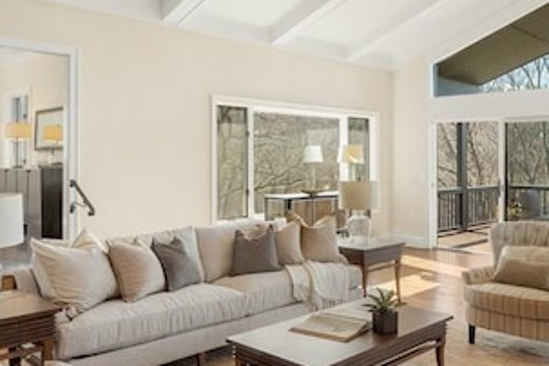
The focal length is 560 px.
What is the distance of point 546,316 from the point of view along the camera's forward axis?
3.61 metres

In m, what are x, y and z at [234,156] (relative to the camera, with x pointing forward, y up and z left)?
(7.15, 0.34, 0.45)

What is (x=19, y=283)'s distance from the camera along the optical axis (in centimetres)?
384

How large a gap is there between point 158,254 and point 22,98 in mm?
5838

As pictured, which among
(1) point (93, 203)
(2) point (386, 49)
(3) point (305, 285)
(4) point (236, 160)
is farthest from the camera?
(2) point (386, 49)

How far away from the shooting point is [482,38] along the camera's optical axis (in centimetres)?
767

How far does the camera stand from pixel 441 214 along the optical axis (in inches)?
336

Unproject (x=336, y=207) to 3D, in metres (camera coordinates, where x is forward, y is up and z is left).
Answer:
(8.01, -0.34, -0.90)

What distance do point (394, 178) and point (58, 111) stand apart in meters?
4.88

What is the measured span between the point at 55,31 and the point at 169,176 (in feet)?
6.01

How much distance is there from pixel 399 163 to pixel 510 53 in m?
2.44

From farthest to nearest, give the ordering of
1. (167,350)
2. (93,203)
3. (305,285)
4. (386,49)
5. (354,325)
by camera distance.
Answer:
(386,49) > (93,203) > (305,285) > (167,350) > (354,325)

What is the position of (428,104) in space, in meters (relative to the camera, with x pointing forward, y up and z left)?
(8.36, 1.22, -2.38)

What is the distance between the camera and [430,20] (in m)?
7.70

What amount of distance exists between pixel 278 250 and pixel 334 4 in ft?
10.5

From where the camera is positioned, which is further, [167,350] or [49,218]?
[49,218]

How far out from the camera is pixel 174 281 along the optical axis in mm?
4149

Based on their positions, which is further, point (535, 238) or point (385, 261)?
point (385, 261)

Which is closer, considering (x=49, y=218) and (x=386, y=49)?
(x=49, y=218)

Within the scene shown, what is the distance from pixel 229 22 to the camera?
22.4 feet

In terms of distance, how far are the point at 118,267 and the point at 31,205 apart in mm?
3454

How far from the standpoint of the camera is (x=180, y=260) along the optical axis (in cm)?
422

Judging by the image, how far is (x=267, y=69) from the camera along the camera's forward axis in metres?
7.30
